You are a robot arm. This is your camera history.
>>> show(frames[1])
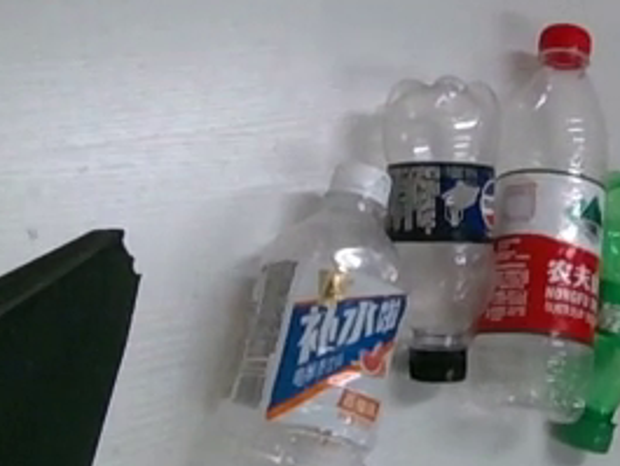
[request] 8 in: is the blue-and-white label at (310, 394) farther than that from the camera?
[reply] Yes
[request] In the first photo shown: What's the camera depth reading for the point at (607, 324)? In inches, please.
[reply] 19.5
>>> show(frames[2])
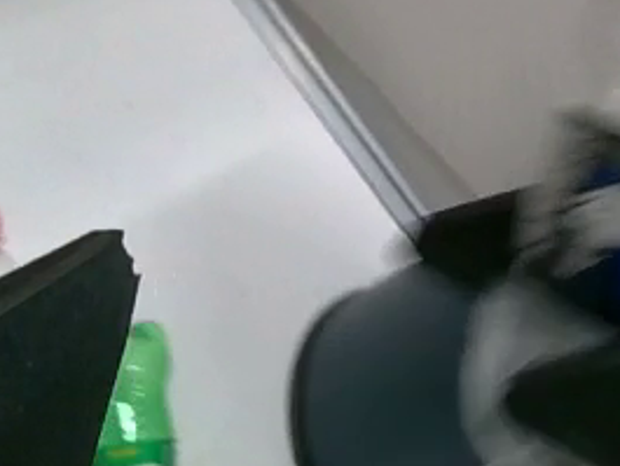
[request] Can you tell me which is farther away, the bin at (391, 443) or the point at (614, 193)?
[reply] bin at (391, 443)
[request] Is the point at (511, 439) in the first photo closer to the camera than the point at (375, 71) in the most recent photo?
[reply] Yes
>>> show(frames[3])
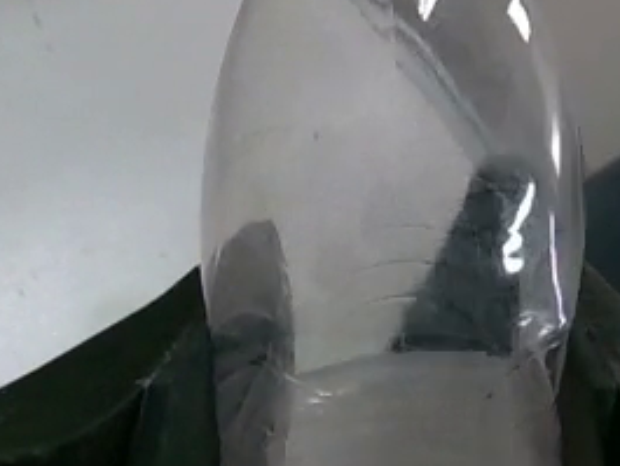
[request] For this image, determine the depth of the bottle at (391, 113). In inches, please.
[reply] 3.7
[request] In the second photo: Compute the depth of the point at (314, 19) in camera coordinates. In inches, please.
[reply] 33.9
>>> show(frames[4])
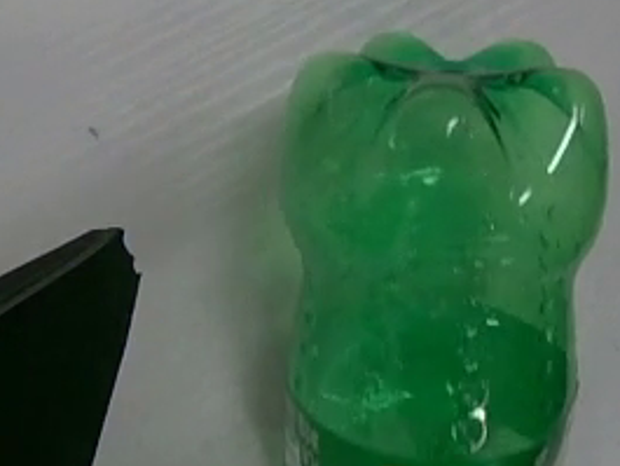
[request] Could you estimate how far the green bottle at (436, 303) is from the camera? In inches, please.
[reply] 6.3
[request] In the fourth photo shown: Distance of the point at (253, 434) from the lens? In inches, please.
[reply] 8.6
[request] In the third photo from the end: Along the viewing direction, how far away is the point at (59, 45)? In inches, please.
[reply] 26.5
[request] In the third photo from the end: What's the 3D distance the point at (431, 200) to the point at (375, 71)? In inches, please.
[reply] 5.2
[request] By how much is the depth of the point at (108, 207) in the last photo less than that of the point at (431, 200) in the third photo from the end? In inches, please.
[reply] 25.1
